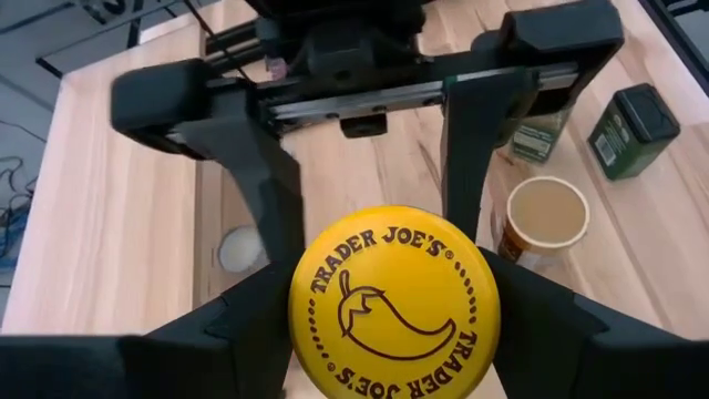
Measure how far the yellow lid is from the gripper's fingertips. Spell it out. thirty-four millimetres
